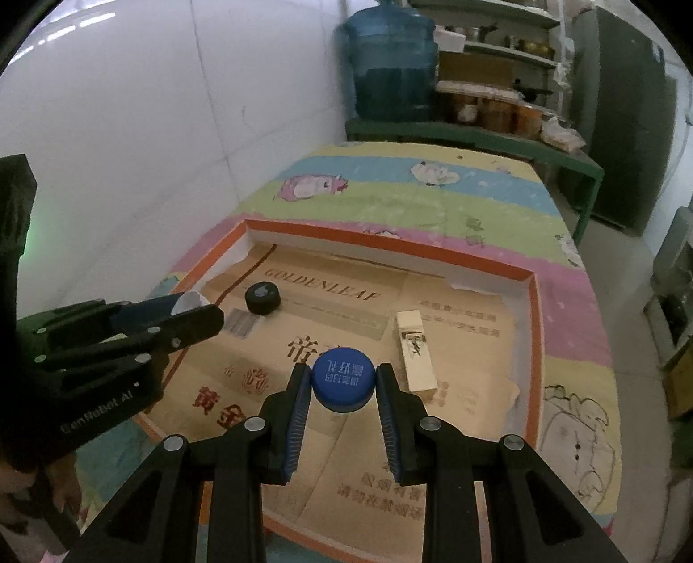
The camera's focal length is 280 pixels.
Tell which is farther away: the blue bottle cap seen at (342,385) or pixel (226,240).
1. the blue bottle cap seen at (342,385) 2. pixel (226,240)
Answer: 2. pixel (226,240)
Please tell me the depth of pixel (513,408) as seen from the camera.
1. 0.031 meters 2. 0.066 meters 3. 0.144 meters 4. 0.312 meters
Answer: 3. 0.144 meters
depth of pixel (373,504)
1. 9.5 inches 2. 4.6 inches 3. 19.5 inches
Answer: 2. 4.6 inches
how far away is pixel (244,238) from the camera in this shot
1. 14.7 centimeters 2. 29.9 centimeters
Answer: 2. 29.9 centimeters
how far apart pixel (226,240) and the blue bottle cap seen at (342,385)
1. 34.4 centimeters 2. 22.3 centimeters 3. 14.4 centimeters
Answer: 2. 22.3 centimeters
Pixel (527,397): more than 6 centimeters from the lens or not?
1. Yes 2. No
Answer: 1. Yes
